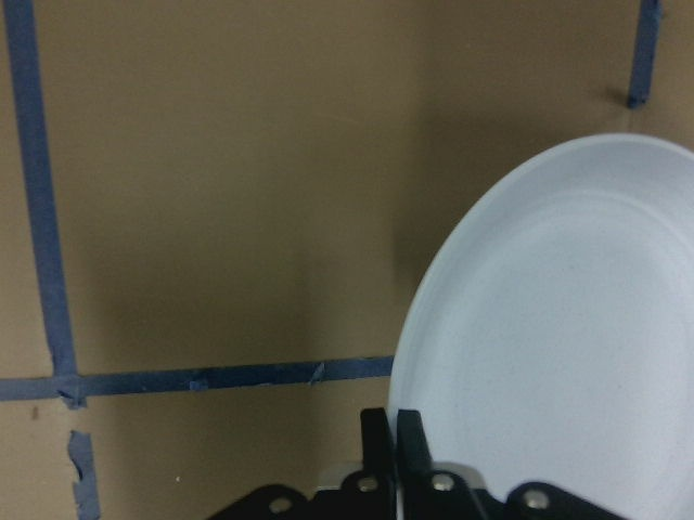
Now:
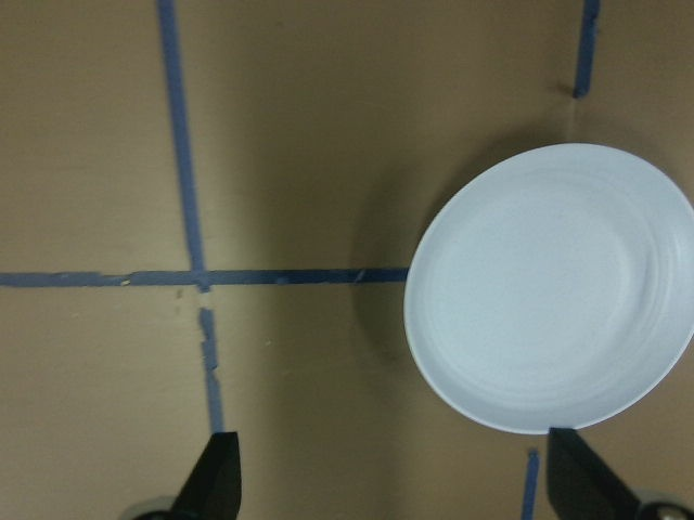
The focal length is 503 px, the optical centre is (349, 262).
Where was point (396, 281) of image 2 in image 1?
[375, 377]
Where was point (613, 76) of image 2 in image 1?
[681, 77]
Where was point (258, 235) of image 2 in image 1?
[159, 318]
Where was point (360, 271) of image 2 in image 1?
[319, 365]
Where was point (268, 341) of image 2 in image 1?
[180, 477]
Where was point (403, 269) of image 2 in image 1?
[386, 358]
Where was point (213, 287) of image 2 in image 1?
[88, 400]
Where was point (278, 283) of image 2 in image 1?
[192, 389]
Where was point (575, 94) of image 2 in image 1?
[629, 103]
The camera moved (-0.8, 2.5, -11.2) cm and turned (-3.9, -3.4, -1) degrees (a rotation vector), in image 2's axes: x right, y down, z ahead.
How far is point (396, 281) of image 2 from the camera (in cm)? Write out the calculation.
In image 1: (375, 377)
Lens distortion: small
Corrected for the turn = (375, 377) rotated by (3.9, 3.4, 1) degrees = (403, 343)
Parallax in y = 343 − 281 = 62 px
Pixels from centre = 343 − 262 = 81 px
Depth = (focal length × move down − pixels from centre × move ahead) / parallax = (503 × 2.5 − 81 × (-11.2)) / 62 = (1257.5 − (-907.2)) / 62 = 2164.7 / 62 = 34.9 cm
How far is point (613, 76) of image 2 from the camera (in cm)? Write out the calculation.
In image 1: (681, 77)
Lens distortion: small
Corrected for the turn = (681, 77) rotated by (3.9, 3.4, 1) degrees = (740, 35)
Parallax in x = 740 − 613 = 127 px
Pixels from centre = 740 − 349 = 391 px
Depth = (focal length × move right − pixels from centre × move ahead) / parallax = (503 × (-0.8) − 391 × (-11.2)) / 127 = (-402.4 − (-4379.2)) / 127 = 3976.8 / 127 = 31.3 cm
